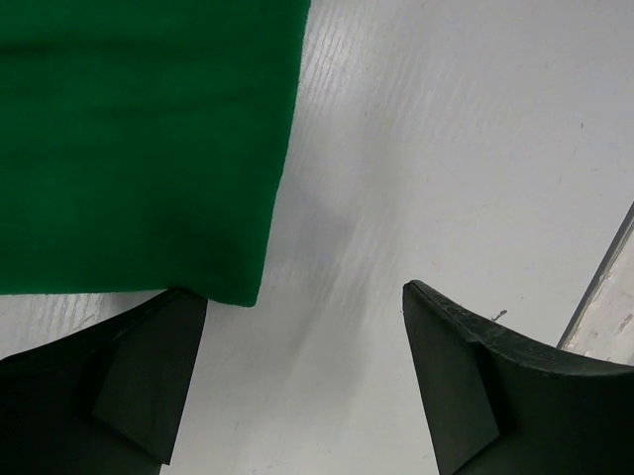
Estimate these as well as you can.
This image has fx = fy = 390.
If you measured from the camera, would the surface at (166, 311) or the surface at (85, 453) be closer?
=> I'd say the surface at (85, 453).
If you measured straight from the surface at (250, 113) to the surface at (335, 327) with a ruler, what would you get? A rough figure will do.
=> Just about 108 millimeters.
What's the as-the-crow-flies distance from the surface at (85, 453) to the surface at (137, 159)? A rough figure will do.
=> The distance is about 86 millimeters.
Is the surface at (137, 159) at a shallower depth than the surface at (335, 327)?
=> Yes
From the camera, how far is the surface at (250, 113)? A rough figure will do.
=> It's about 135 millimeters away.
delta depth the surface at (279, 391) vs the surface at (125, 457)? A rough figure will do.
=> Estimated 97 millimeters.
